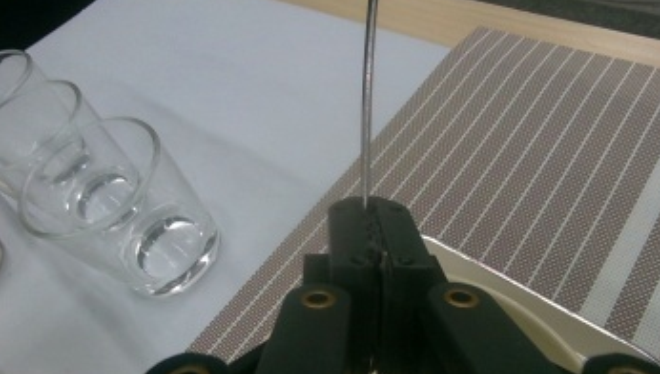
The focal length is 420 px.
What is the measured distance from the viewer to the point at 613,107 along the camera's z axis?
0.861 feet

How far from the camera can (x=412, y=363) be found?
0.08 metres

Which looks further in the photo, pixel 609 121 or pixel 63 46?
pixel 63 46

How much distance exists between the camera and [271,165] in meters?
0.29

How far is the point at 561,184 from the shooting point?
0.24 metres

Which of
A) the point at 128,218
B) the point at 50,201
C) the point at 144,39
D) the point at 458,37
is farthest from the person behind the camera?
the point at 144,39

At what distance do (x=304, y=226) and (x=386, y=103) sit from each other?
0.11 meters

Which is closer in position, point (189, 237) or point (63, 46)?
point (189, 237)

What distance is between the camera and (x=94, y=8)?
0.49 meters

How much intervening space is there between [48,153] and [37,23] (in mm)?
460

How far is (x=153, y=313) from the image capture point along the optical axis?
0.792 ft

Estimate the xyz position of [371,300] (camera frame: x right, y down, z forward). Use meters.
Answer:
(0.008, 0.023, 0.083)

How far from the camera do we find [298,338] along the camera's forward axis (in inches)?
2.47

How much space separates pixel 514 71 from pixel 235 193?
0.703 feet

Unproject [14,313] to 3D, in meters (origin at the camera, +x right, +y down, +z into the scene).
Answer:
(-0.204, 0.082, 0.261)

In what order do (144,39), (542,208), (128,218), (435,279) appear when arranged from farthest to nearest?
1. (144,39)
2. (542,208)
3. (128,218)
4. (435,279)

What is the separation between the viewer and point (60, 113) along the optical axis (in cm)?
27.5

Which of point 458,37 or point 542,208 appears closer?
point 542,208

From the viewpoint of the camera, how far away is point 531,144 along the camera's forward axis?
0.26 m

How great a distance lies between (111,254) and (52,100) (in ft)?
0.44

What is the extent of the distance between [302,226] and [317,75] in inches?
5.57

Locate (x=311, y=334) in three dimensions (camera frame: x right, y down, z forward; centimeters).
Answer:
(-0.3, 2.3, 6.4)

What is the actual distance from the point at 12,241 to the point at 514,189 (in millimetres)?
348
